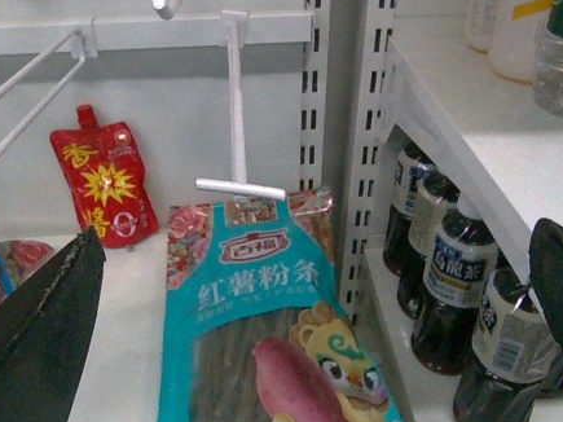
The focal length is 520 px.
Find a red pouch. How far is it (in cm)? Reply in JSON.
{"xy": [106, 177], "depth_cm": 59.5}
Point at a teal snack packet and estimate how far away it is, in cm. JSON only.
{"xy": [268, 333], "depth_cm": 45.7}
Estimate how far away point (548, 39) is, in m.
0.385
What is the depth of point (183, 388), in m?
0.437
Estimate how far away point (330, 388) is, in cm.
41.4
